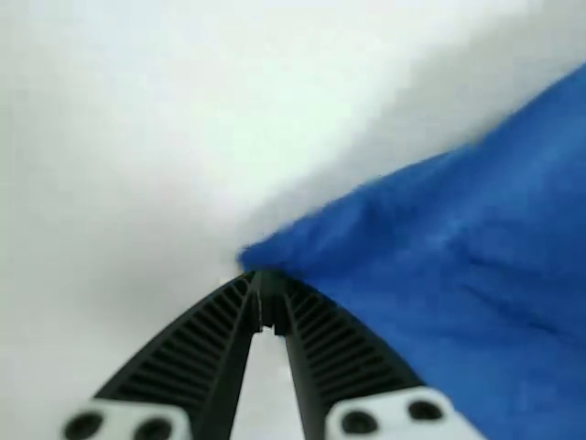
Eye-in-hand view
In this picture, how far from the camera is point (404,412), in centimetres?

7.5 cm

Point (404,412) is how far from point (289,385), in centimetres?

8.4 cm

What's the depth to point (289,385), in centimetres?

15.1 cm

How far from the camera would you say point (89,23) is, in centimetres?

11.0 cm

Depth estimate for point (22,59), please. In centimetres, please.

11.4 cm

